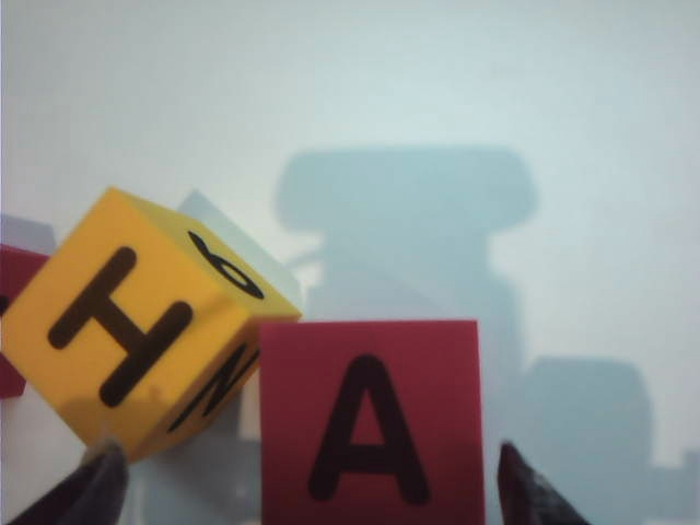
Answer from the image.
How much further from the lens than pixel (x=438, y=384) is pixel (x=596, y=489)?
I'd say 42 mm.
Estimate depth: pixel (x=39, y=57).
Approximately 194 mm.
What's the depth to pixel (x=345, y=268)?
About 167 mm from the camera.
